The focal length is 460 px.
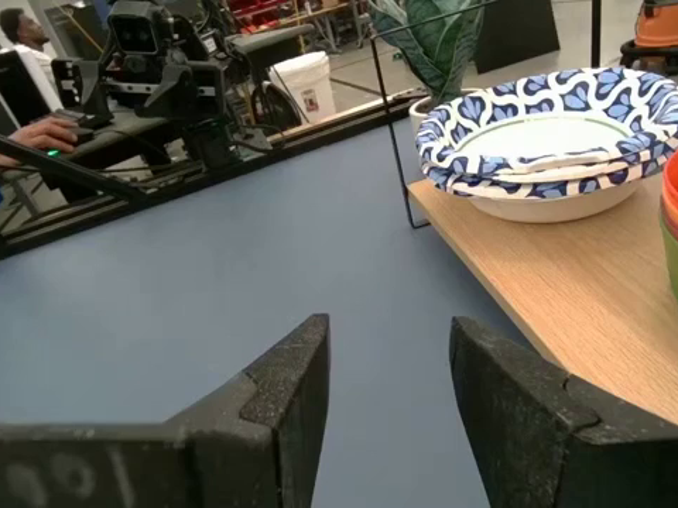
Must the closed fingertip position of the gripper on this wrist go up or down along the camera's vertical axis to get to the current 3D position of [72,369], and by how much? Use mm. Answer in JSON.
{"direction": "down", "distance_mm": 77}

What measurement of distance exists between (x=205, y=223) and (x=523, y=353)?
565 mm

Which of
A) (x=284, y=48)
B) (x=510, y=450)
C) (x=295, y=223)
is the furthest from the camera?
(x=284, y=48)

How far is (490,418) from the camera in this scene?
0.262ft

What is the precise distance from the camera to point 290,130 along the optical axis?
81.0 cm

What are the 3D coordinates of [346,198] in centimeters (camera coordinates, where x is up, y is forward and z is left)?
(6.6, 54.4, -0.9)

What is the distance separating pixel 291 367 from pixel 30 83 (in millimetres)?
1711

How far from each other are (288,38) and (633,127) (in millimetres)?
988

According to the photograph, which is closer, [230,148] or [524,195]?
[524,195]

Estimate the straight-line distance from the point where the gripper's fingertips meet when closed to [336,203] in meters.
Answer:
0.43

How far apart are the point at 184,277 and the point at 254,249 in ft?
0.26

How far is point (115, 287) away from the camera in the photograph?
0.52 metres

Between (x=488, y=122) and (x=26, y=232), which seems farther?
(x=26, y=232)

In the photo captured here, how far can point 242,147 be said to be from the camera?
767 millimetres

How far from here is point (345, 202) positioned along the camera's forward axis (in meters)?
0.53

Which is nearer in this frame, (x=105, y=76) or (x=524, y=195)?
(x=524, y=195)

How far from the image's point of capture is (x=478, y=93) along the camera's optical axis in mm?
399

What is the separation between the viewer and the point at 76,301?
515 millimetres

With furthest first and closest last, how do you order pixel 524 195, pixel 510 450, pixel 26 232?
pixel 26 232
pixel 524 195
pixel 510 450

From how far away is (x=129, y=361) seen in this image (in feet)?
1.23

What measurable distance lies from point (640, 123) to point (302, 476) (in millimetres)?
342

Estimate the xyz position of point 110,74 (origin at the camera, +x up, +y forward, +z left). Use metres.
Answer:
(0.211, 0.540, 0.267)

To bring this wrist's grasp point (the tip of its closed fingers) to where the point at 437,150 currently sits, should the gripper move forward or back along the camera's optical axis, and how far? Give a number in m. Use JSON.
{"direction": "forward", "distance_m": 0.239}

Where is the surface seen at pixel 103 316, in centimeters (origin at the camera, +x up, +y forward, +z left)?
(-6.3, 46.0, 23.5)

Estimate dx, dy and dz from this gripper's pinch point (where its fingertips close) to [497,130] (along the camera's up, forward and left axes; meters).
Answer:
(0.124, 0.278, -0.122)

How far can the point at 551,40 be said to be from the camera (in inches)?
128.35

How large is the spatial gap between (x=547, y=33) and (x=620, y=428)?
3.83 metres
